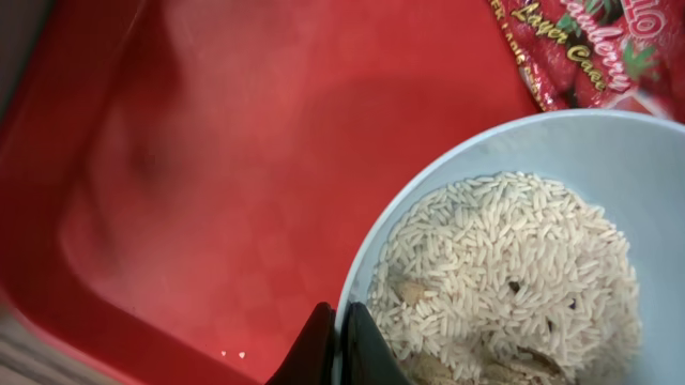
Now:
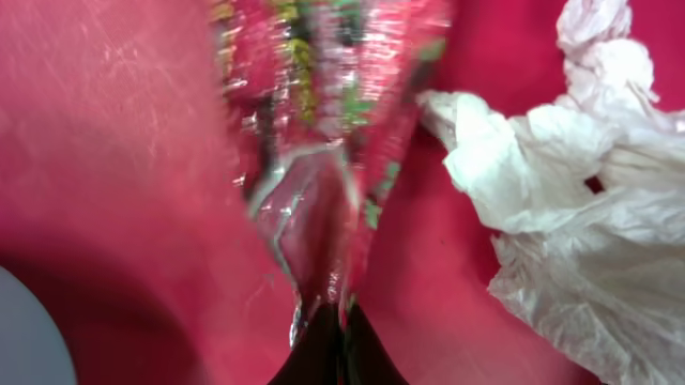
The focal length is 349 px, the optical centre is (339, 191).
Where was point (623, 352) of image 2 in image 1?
out of view
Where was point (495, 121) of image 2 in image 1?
out of view
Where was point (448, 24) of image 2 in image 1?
out of view
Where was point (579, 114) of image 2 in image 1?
out of view
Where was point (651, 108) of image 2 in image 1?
out of view
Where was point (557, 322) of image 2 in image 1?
out of view
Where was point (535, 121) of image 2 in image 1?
out of view
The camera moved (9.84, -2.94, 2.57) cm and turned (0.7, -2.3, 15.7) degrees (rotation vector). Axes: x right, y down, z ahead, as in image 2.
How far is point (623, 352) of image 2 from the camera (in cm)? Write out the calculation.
In image 1: out of view, so can't triangulate
Depth ≈ 7.1 cm
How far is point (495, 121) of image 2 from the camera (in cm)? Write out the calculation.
In image 1: out of view, so can't triangulate
Depth ≈ 8.0 cm
